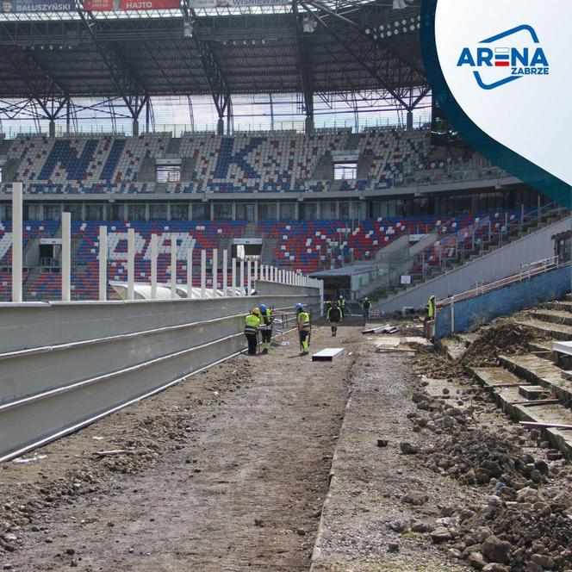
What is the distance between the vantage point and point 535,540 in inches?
191

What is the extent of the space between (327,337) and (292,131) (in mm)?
37511

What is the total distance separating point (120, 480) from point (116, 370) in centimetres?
396

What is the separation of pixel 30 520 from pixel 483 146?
19120mm

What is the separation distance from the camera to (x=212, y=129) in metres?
67.8

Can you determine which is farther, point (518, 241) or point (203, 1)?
point (203, 1)

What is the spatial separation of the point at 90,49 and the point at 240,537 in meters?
56.4

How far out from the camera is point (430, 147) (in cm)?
6047

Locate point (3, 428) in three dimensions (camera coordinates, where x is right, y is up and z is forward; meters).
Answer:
(-2.73, -1.38, 7.73)

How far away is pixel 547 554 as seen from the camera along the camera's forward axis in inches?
185

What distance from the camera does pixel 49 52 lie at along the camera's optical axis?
5788 cm

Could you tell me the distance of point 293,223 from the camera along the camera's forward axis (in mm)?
59719

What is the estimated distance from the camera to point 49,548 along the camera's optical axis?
5453 mm

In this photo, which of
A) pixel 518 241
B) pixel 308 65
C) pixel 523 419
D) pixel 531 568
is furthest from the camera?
pixel 308 65

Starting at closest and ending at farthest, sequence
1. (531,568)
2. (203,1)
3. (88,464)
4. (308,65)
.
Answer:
1. (531,568)
2. (88,464)
3. (203,1)
4. (308,65)

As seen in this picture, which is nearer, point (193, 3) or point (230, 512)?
point (230, 512)

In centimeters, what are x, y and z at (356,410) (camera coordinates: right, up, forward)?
(101, -178, 1144)

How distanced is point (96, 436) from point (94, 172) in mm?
56837

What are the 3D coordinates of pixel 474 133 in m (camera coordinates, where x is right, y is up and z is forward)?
(3.47, 2.80, 14.70)

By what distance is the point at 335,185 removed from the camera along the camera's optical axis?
60.1m

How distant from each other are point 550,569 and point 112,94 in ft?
210

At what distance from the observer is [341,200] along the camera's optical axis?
59938mm

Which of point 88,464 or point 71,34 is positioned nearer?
point 88,464
